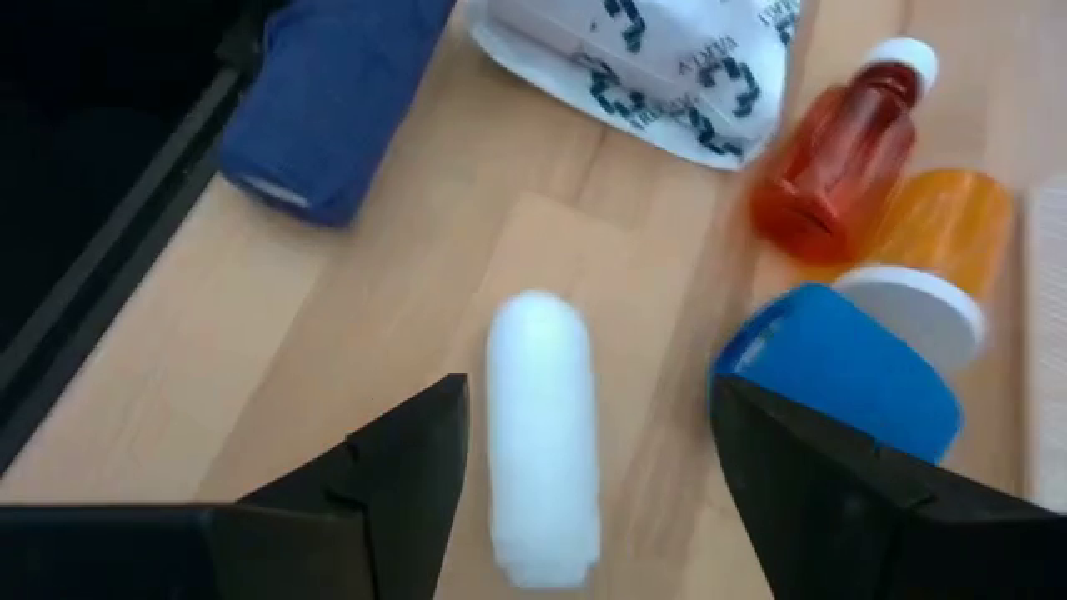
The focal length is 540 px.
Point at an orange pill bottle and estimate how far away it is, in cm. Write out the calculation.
Location: (831, 174)
Opposite edges: (802, 121), (899, 169)
Size in the image = √((899 − 802)² + (169 − 121)²) = 108 px
Physical size ≈ 4.0 cm
Depth = focal length × physical size / size in the image = 540 × 4.0 / 108 = 20.0 cm
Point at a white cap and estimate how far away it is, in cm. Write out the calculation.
Location: (921, 307)
Opposite edges: (869, 266), (977, 352)
Size in the image = √((977 − 869)² + (352 − 266)²) = 138 px
Physical size ≈ 4.1 cm
Depth = focal length × physical size / size in the image = 540 × 4.1 / 138 = 16.0 cm
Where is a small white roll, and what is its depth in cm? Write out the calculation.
Location: (539, 364)
Opposite edges: (488, 441), (595, 438)
Size in the image = √((595 − 488)² + (441 − 438)²) = 107 px
Physical size ≈ 2.9 cm
Depth = focal length × physical size / size in the image = 540 × 2.9 / 107 = 14.6 cm
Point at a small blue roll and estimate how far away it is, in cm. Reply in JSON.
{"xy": [320, 114], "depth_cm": 15.5}
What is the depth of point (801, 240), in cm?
19.5
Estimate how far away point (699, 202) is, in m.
0.205
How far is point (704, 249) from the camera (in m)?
0.200
